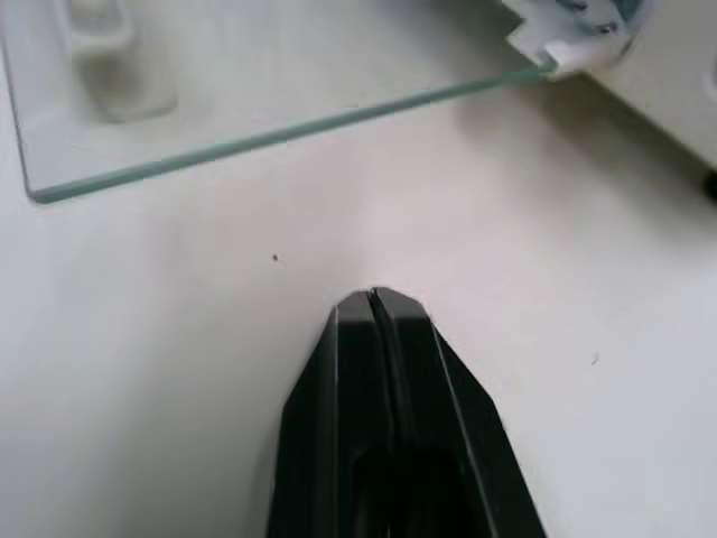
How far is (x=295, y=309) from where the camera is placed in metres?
0.098

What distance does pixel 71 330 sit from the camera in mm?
93

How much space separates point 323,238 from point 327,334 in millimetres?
37

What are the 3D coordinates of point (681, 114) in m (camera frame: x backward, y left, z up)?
(-0.100, -0.075, 0.035)

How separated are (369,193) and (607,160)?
0.246ft

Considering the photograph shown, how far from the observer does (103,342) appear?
92 millimetres

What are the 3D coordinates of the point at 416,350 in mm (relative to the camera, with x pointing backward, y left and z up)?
(-69, -10, -13)

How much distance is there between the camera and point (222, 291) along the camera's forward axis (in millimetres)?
99

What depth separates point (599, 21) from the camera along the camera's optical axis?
11.0cm

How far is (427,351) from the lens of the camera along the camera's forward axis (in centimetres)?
6.9

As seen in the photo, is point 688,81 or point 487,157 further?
point 487,157

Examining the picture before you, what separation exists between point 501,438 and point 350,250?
0.058 metres

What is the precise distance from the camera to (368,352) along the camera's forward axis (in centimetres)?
6.9

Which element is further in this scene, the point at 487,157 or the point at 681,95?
the point at 487,157

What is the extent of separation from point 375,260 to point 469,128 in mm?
56

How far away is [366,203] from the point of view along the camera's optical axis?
0.378 feet

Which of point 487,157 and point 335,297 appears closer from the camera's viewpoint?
point 335,297

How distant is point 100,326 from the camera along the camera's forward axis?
0.094 m

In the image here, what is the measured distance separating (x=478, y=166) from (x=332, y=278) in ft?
0.186

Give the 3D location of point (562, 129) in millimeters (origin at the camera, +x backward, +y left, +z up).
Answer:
(-136, -65, 43)
